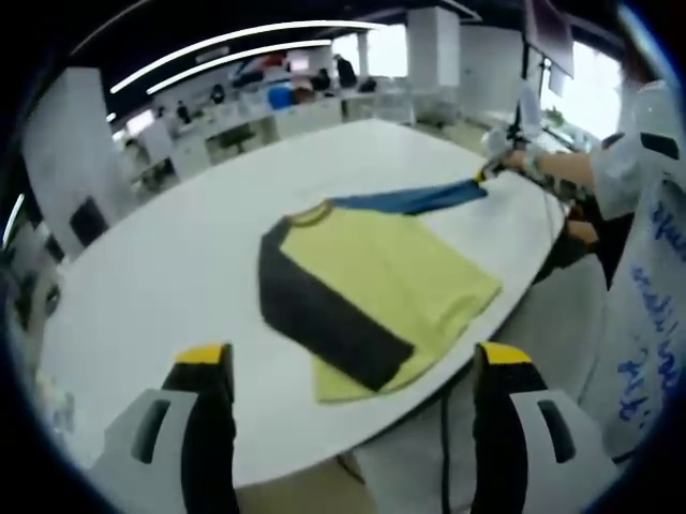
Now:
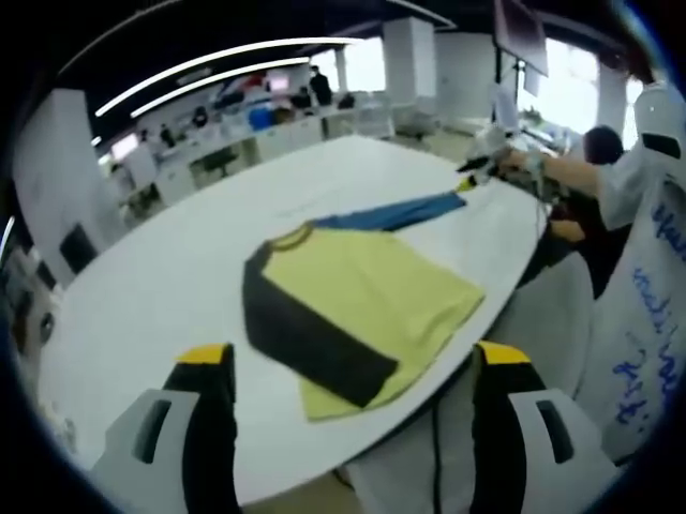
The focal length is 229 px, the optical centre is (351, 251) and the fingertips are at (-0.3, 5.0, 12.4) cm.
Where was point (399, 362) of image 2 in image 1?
[415, 347]
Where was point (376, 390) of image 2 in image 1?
[391, 374]
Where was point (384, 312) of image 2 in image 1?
[402, 295]
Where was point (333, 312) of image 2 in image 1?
[351, 291]
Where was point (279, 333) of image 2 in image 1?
[294, 311]
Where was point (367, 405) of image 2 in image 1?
[380, 389]
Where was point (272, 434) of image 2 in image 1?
[281, 415]
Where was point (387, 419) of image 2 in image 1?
[399, 404]
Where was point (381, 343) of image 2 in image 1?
[398, 326]
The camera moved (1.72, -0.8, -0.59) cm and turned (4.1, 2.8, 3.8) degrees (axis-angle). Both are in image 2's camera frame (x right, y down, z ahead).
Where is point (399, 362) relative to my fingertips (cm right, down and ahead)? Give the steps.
Same point in image 1: (415, 347)
Lens distortion: too large to triangulate
Estimated depth ≈ 30.0 cm
Right of the camera ≈ 6.9 cm
Down from the camera ≈ 16.3 cm
Offset = (right, down, depth) - fingertips = (6.9, 16.3, 30.0) - (-0.3, 5.0, 12.4) = (7.2, 11.3, 17.6) cm
Between the fingers? no
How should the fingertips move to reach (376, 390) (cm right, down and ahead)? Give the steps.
Same point in image 1: (391, 374)
Lens distortion: too large to triangulate
Estimated depth ≈ 26.8 cm
Right of the camera ≈ 3.4 cm
Down from the camera ≈ 18.9 cm
Offset = (right, down, depth) - fingertips = (3.4, 18.9, 26.8) - (-0.3, 5.0, 12.4) = (3.7, 13.9, 14.4) cm
Between the fingers? no
